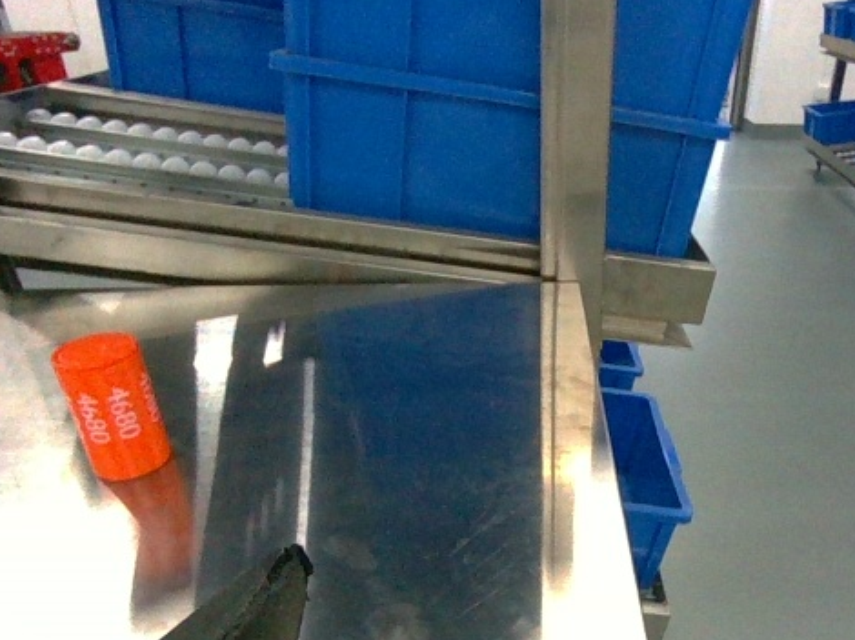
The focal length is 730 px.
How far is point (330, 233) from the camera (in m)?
0.771
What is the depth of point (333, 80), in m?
0.741
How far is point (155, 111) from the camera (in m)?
1.126
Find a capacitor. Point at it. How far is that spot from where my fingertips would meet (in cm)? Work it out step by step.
Where the fingertips would meet: at (592, 565), depth: about 10.1 cm
Capacitor: at (111, 406), depth: about 43.3 cm
Forward = object depth - fingertip depth = 43.3 - 10.1 = 33.2 cm
Right of the fingertips: about -25.8 cm
Down from the fingertips: about -2.0 cm
Straight-line distance = sqrt(forward^2 + right^2 + down^2) = sqrt(33.2^2 + (-25.8)^2 + (-2.0)^2) = 42.1 cm
